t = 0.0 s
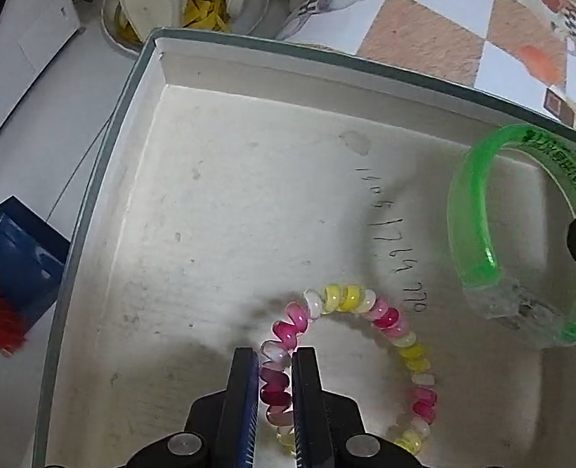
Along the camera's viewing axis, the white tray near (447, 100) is 17 cm out.
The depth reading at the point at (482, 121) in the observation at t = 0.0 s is 18 cm.
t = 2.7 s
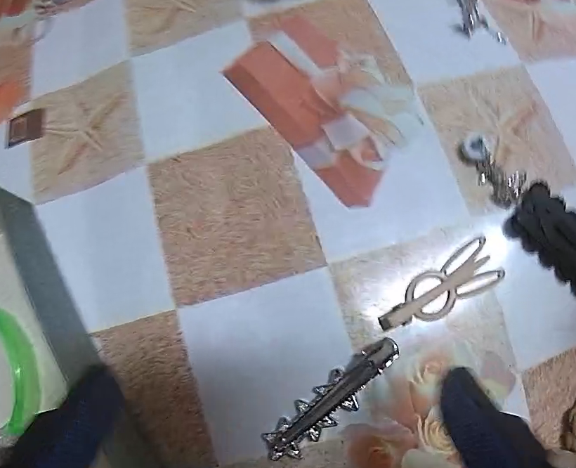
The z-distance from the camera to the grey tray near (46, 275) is 16 cm.
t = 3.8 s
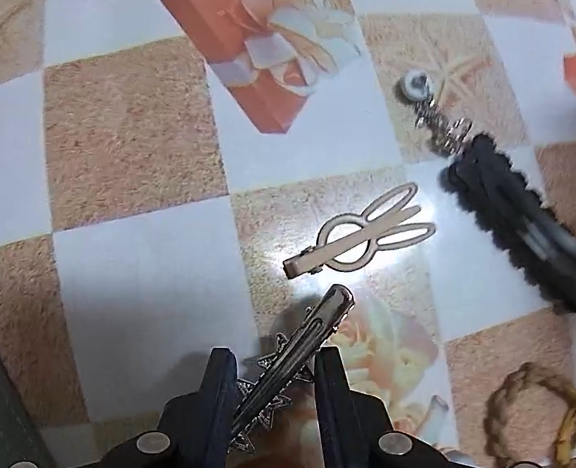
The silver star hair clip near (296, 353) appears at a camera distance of 13 cm.
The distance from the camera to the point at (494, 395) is 15 cm.
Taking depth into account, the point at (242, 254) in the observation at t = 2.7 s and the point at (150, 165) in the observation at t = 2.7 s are 6 cm apart.
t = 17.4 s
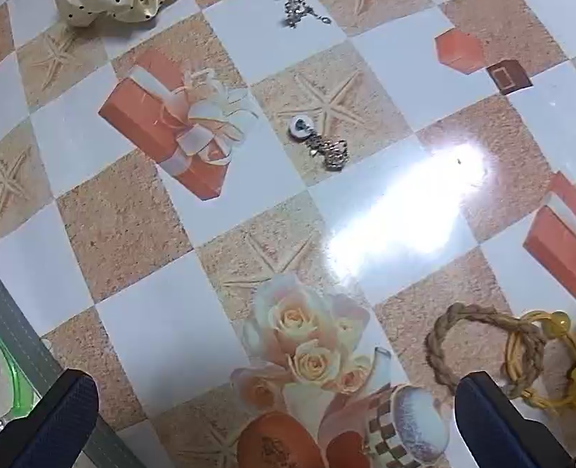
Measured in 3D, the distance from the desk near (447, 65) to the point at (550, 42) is 8 cm.
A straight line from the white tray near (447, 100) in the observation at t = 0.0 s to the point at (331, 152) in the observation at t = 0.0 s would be 6 cm long.
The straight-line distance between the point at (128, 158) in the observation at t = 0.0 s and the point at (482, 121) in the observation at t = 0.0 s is 15 cm.
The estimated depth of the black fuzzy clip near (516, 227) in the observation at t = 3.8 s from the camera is 15 cm.
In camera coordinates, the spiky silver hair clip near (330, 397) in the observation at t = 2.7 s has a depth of 16 cm.
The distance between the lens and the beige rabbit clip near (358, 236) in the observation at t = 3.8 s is 15 cm.
